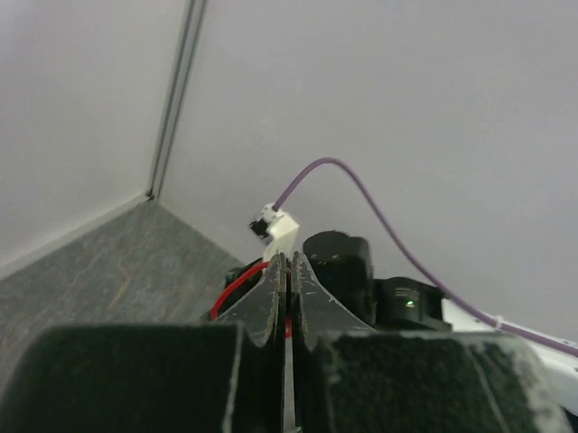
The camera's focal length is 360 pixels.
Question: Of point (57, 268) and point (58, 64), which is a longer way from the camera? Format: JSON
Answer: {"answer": "point (57, 268)"}

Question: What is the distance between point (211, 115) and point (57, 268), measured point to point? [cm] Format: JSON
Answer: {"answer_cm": 43.5}

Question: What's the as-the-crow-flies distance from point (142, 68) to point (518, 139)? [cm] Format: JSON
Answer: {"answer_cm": 67.9}

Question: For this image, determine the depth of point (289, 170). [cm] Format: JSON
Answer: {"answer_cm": 76.2}

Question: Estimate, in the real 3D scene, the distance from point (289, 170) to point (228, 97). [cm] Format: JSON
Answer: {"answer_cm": 19.8}

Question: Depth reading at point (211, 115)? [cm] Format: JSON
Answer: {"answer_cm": 78.0}

